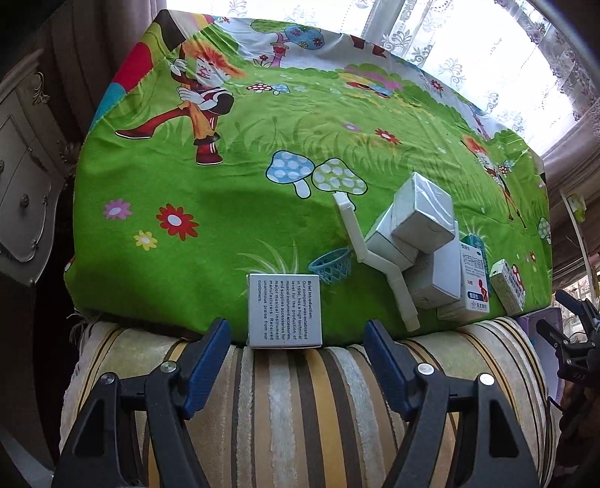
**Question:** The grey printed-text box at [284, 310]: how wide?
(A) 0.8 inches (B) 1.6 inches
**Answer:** (B) 1.6 inches

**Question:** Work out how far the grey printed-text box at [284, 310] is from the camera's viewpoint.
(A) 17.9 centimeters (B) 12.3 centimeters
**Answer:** (B) 12.3 centimeters

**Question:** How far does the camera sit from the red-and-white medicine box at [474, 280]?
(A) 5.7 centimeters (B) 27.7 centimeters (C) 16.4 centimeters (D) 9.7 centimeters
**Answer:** (C) 16.4 centimeters

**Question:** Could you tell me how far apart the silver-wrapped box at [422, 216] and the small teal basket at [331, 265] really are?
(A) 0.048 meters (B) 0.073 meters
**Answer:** (B) 0.073 meters

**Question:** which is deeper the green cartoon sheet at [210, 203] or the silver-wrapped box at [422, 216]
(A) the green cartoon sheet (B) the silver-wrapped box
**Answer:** (A) the green cartoon sheet

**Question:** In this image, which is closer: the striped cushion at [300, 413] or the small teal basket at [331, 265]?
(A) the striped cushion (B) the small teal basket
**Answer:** (A) the striped cushion

